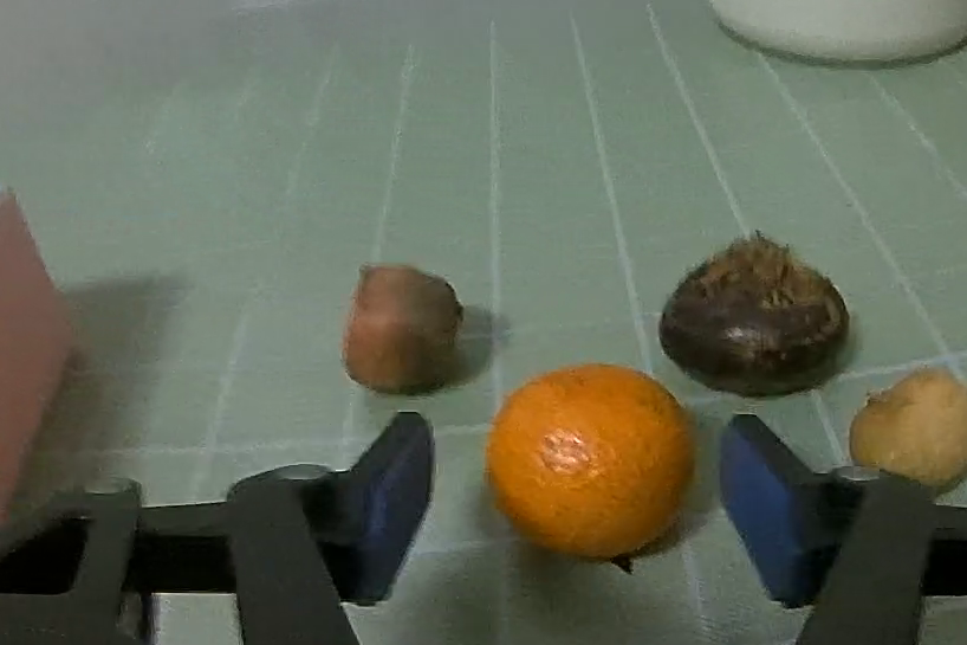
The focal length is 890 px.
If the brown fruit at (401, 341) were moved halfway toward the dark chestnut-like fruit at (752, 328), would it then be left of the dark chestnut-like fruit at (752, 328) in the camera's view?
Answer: yes
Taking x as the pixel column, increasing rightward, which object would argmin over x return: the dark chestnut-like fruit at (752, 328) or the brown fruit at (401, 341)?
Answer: the brown fruit
